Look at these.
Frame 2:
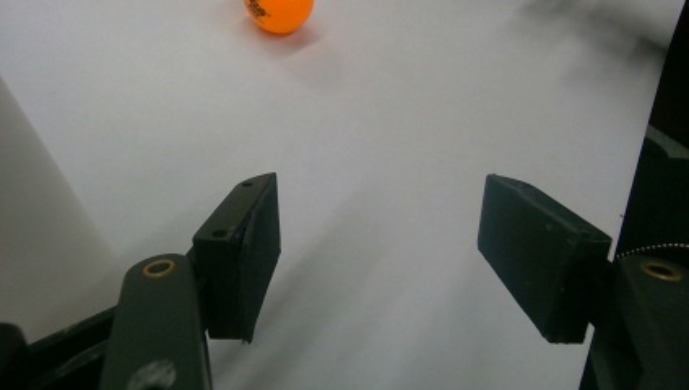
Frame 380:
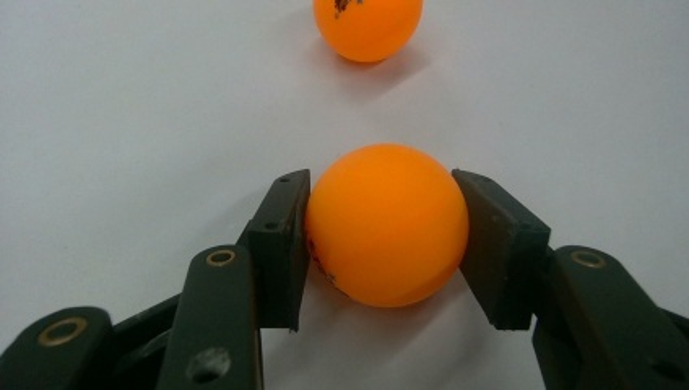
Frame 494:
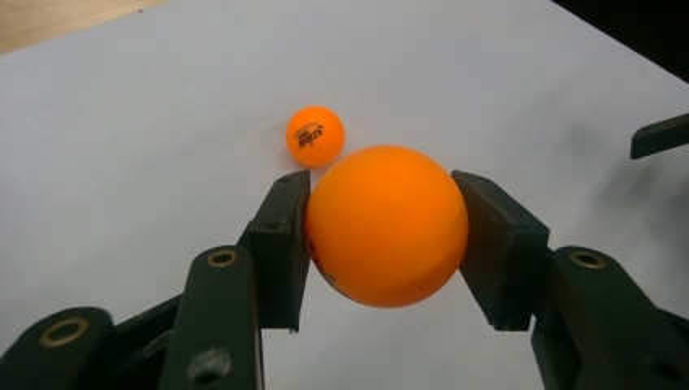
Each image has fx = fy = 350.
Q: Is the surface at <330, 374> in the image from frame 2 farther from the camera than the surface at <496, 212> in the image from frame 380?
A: yes
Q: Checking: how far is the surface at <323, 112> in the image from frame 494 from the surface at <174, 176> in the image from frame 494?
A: approx. 10.6 centimeters
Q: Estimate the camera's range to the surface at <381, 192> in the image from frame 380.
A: approx. 6.8 centimeters
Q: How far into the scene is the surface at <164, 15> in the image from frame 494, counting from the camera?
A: approx. 30.2 centimeters
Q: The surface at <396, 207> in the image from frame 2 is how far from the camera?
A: approx. 16.4 centimeters
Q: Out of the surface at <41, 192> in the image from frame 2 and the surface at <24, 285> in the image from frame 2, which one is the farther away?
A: the surface at <41, 192> in the image from frame 2
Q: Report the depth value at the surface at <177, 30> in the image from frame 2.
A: approx. 19.5 centimeters
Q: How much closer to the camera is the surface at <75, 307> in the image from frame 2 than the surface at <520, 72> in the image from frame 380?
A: 4.0 centimeters
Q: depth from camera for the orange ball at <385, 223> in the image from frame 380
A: approx. 6.7 centimeters
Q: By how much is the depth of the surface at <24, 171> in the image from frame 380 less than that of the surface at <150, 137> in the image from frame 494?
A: 12.0 centimeters
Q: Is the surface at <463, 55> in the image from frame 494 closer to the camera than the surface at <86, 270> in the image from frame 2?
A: no
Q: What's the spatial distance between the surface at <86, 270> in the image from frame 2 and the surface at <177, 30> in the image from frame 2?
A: approx. 13.9 centimeters
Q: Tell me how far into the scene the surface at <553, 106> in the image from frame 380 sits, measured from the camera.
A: approx. 13.4 centimeters
